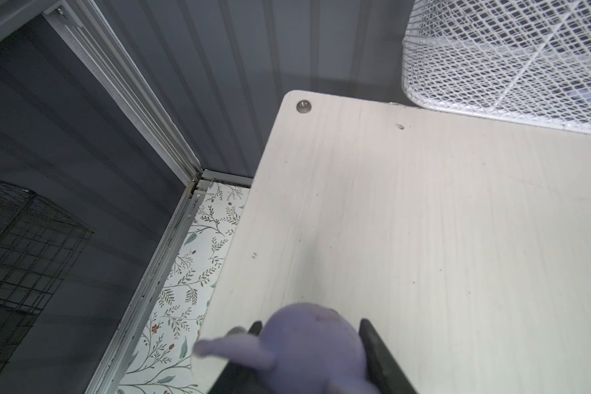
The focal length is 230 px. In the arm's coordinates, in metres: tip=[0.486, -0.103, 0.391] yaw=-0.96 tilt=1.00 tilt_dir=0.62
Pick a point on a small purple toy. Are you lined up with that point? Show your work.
Small purple toy: at (306, 357)
Where the gripper would land, going straight down: (308, 334)
Gap right in the picture ≈ 0.000 m
Gap up in the picture ≈ -0.006 m
Picture right, in the arm's axes = (cos(yaw), sin(yaw)) = (cos(-0.96), sin(-0.96)) = (0.574, -0.819)
Picture up, in the arm's axes = (-sin(yaw), cos(yaw)) = (0.819, 0.574)
Move = gap right × picture right + gap up × picture up = 0.000 × (0.574, -0.819) + (-0.006) × (0.819, 0.574) = (-0.005, -0.003) m
Goal = tip + move = (0.486, -0.103) + (-0.005, -0.003) = (0.481, -0.106) m
Length of the move = √((-0.005)² + (-0.003)²) = 0.006 m
Lined up (within 0.02 m)? 0.006 < 0.02, so yes
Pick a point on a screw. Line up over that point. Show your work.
Screw: at (304, 106)
Where the gripper would land, going straight down: (308, 334)
Gap right in the picture ≈ -0.002 m
Gap up in the picture ≈ 0.156 m
Picture right, in the arm's axes = (cos(yaw), sin(yaw)) = (cos(-0.96), sin(-0.96)) = (0.574, -0.819)
Picture up, in the arm's axes = (-sin(yaw), cos(yaw)) = (0.819, 0.574)
Move = gap right × picture right + gap up × picture up = -0.002 × (0.574, -0.819) + 0.156 × (0.819, 0.574) = (0.127, 0.091) m
Goal = tip + move = (0.486, -0.103) + (0.127, 0.091) = (0.613, -0.012) m
Length of the move = √(0.127² + 0.091²) = 0.156 m
Lined up before moving (within 0.02 m)? 0.156 ≥ 0.02, so no
